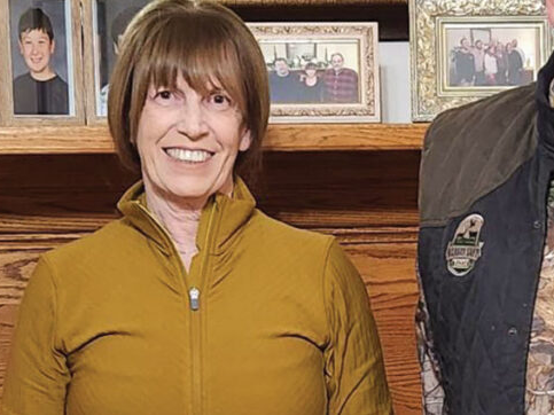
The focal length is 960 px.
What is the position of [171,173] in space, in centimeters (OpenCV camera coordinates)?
(-14, -5, 129)

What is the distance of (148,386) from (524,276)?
1.71ft

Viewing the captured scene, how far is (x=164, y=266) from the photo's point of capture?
1336 millimetres

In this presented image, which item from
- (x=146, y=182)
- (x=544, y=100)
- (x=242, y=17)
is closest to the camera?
(x=544, y=100)

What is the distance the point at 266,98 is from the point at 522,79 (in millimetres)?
480

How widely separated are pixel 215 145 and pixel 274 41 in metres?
0.35

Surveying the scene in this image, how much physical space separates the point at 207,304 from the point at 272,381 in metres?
0.14

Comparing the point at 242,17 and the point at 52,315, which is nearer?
the point at 52,315

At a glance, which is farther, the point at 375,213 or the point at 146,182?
the point at 375,213

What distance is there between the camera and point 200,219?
53.0 inches

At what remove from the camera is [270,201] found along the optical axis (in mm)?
1708

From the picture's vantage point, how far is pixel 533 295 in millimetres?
1109

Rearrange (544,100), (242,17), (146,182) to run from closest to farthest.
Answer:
(544,100) → (146,182) → (242,17)

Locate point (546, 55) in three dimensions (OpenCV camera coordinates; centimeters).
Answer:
(45, -25, 155)

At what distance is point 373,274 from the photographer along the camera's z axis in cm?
176

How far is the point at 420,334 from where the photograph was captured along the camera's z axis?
1.32m

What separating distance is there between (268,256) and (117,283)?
0.68 feet

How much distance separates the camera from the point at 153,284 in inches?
52.5

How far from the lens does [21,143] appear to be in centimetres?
146

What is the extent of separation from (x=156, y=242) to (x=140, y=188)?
3.6 inches

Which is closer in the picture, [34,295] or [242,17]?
[34,295]

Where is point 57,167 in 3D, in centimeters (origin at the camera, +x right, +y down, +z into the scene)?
(-37, -7, 167)

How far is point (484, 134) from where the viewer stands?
4.15ft
